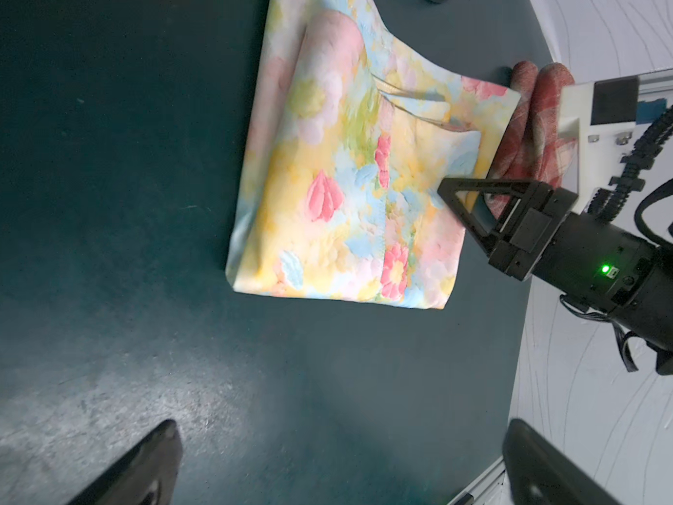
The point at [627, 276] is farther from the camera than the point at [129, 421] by 2 inches.
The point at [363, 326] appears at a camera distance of 11 inches.
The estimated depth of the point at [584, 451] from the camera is 23 inches.
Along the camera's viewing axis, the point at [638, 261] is 8 inches out.
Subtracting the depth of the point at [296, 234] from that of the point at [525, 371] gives 19 inches.
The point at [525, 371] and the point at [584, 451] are 6 inches apart.
